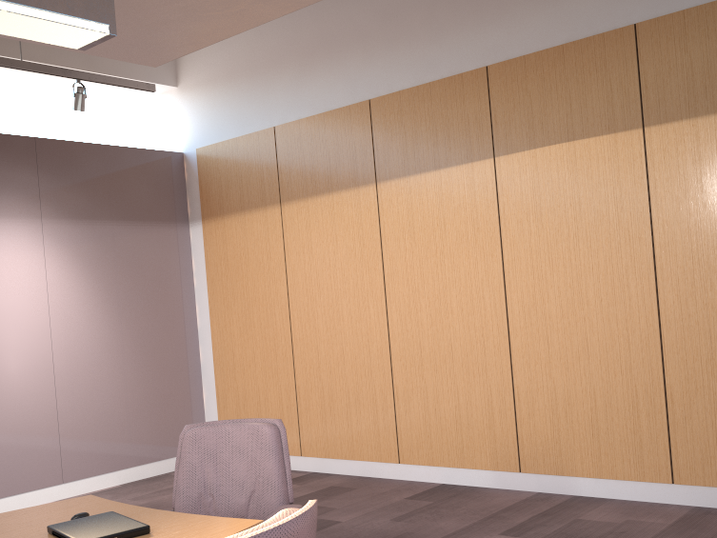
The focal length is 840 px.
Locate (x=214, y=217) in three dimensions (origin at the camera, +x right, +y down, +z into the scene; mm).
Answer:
(-1362, -485, 8019)

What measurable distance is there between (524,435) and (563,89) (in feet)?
7.88

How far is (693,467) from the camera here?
5187 millimetres

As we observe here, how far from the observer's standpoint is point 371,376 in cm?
683

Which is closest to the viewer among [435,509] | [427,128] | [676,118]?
[676,118]

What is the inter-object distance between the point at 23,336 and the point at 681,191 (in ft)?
16.7

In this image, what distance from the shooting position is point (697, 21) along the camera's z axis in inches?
203

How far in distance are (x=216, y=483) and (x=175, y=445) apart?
4.50 metres

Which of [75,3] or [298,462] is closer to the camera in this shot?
[75,3]

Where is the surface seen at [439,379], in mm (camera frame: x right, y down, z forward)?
(616, 841, 6400)

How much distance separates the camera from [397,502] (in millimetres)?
5920

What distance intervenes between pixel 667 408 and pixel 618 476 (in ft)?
1.92

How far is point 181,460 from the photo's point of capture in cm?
363

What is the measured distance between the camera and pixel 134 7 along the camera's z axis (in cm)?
455

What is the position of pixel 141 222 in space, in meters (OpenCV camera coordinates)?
(-2.01, -0.43, 7.84)

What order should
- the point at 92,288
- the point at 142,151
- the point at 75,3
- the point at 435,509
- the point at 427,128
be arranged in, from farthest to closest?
the point at 142,151, the point at 92,288, the point at 427,128, the point at 435,509, the point at 75,3

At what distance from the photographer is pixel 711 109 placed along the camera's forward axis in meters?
5.10

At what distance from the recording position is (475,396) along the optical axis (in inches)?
244

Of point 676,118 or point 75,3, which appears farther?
point 676,118

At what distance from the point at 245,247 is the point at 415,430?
2411 mm

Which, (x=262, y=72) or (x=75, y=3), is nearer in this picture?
(x=75, y=3)

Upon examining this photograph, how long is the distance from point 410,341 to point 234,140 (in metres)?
2.64

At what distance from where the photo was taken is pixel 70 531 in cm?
264
